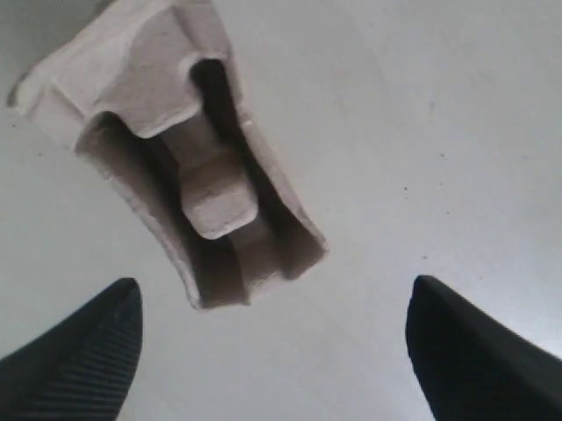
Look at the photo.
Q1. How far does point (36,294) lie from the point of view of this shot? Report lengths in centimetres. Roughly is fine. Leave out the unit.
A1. 22

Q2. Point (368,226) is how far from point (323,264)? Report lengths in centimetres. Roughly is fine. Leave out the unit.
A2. 3

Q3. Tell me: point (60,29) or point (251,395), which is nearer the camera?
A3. point (60,29)

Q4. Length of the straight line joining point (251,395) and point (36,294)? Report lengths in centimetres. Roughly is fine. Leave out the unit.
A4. 14

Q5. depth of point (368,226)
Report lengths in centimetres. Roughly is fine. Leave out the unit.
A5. 23

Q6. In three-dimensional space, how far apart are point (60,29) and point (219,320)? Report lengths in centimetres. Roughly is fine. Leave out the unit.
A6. 16

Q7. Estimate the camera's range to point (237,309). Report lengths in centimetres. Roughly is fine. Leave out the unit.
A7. 24

